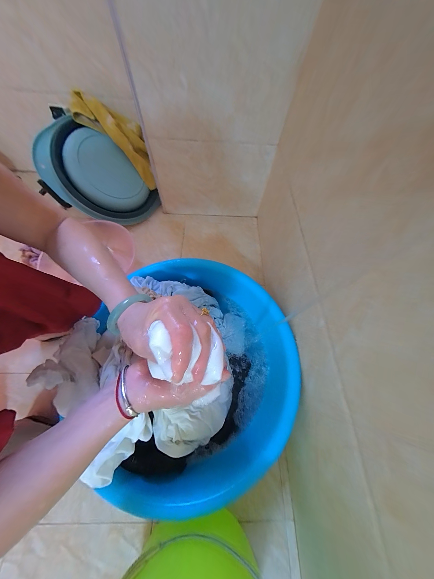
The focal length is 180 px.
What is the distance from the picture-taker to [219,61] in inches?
16.19

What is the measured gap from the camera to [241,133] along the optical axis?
21.42 inches

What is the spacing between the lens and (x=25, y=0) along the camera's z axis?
46.7 cm

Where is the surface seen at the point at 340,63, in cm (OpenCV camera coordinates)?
(26.5, -48.4, 39.2)

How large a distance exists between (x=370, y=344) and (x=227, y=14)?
629mm

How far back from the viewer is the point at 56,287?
29.8cm

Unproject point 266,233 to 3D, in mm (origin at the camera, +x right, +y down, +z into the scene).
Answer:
(192, -218, 709)

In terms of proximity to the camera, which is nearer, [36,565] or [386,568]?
[386,568]

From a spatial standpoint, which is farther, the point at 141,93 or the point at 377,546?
the point at 141,93

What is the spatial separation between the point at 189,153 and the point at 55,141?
429mm

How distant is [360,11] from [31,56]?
85.6 centimetres

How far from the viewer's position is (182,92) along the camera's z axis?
1.476 ft

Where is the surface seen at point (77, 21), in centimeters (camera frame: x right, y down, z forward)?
(-37.4, -72.0, 49.2)

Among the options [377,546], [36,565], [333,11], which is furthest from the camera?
[36,565]

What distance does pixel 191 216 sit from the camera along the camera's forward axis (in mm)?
793

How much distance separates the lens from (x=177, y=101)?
1.514 ft

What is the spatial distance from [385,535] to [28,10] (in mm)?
1249

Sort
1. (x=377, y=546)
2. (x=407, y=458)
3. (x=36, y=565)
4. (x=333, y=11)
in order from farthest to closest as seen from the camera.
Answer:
(x=36, y=565), (x=333, y=11), (x=377, y=546), (x=407, y=458)

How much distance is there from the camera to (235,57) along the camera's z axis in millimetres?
407

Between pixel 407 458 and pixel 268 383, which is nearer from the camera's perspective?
pixel 407 458

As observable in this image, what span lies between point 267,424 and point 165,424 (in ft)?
0.731

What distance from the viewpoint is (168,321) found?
0.181 metres

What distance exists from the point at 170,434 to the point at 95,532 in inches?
12.34
